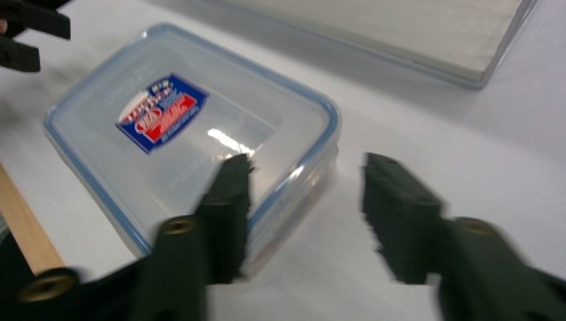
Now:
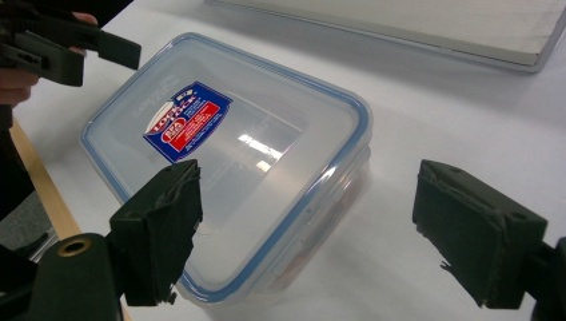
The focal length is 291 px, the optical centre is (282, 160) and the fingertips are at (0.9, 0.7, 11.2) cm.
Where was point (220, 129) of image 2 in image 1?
[197, 122]
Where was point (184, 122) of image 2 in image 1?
[160, 113]
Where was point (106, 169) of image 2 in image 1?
[74, 156]
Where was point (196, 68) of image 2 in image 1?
[173, 60]
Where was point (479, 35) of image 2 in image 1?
[437, 51]
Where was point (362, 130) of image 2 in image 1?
[331, 130]
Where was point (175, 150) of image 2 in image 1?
[150, 141]
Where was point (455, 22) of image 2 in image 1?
[417, 37]
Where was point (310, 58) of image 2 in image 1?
[284, 58]
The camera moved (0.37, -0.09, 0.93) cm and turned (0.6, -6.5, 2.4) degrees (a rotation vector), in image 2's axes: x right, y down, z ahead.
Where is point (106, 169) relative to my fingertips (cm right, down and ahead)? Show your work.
In image 1: (74, 156)
Lens distortion: small
With the camera's turn undone = (74, 156) rotated by (-0.6, 6.5, -2.4) degrees = (120, 167)
Shift in x = 120 − 106 = 14 px
Pixels from centre = 120 − 282 = -162 px
Depth = (focal length × move right − pixels from centre × move ahead) / shift = (291 × 0.37 − (-162) × 0.93) / 14 = (107.67 − (-150.66)) / 14 = 258.33 / 14 = 18.5 cm
Right of the camera = (x − centre x) × depth / focal length = (106 − 282) × 18.5 / 291 = -11.2 cm
Down from the camera = (y − centre y) × depth / focal length = (169 − 160) × 18.5 / 291 = 0.6 cm
From the fingertips = (right, down, depth) − fingertips = (-11.2, 0.6, 18.5) − (0.9, 0.7, 11.2) = (-12.1, -0.1, 7.3) cm
Between the fingers? no
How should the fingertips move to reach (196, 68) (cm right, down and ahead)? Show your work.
In image 1: (173, 60)
Lens distortion: small, but the point shifts too little to triangulate reliably
Depth ≈ 20.4 cm
Right of the camera = (x − centre x) × depth / focal length = (196 − 282) × 20.4 / 291 = -6.0 cm
Down from the camera = (y − centre y) × depth / focal length = (68 − 160) × 20.4 / 291 = -6.4 cm
From the fingertips = (right, down, depth) − fingertips = (-6.0, -6.4, 20.4) − (0.9, 0.7, 11.2) = (-6.9, -7.1, 9.2) cm
Between the fingers? no
